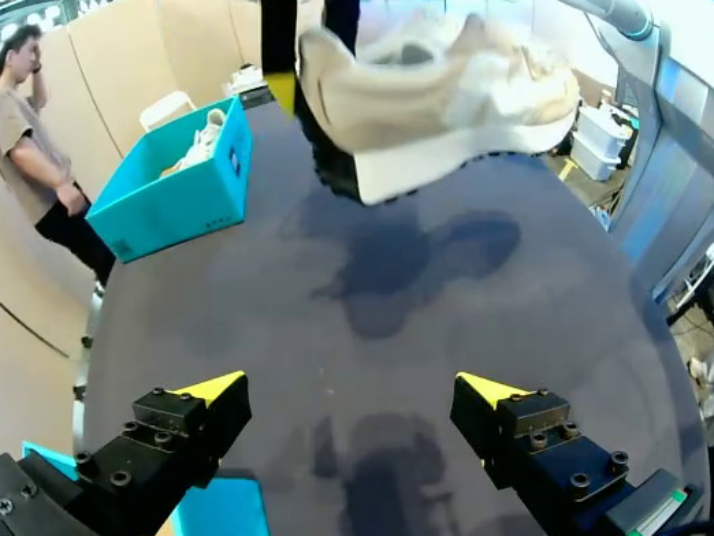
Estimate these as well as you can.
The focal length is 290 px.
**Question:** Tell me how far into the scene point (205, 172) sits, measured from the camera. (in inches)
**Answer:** 15.3 inches

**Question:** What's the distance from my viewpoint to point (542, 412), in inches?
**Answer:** 2.2 inches

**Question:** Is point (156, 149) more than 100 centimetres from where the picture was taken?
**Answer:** no

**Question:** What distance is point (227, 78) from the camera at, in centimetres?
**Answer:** 186.5 centimetres

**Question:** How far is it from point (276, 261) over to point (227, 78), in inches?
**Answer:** 92.3 inches

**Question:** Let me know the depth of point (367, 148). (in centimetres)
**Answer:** 17.1 centimetres

